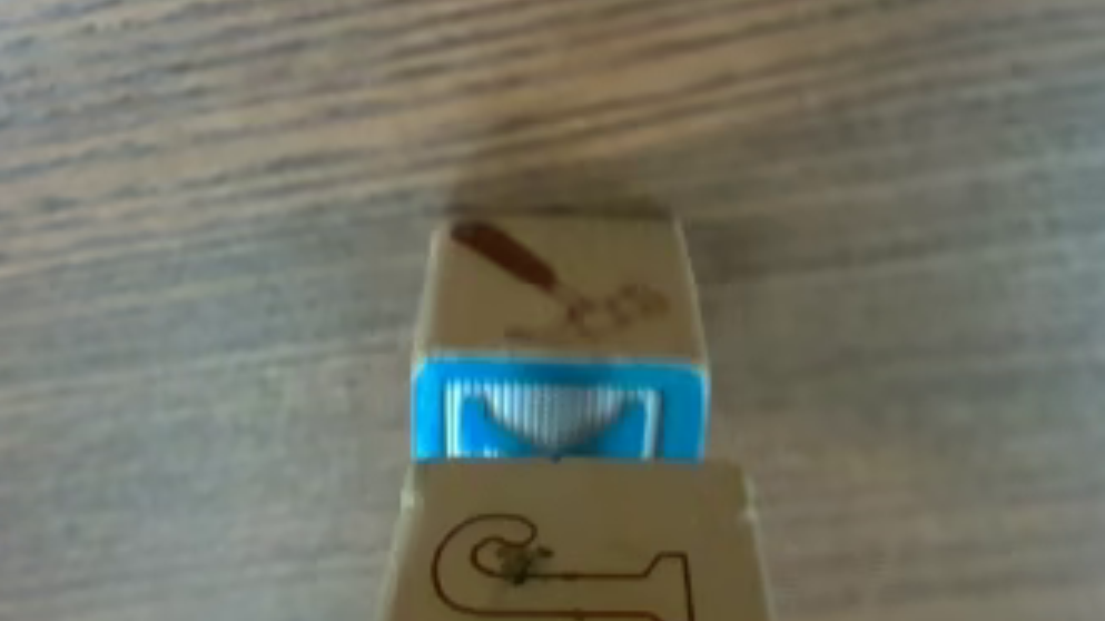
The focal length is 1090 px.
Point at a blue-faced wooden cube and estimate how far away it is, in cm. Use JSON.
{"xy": [559, 352], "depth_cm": 10.8}
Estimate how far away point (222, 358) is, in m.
0.14
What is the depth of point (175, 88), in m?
0.12
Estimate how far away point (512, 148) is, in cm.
12.7
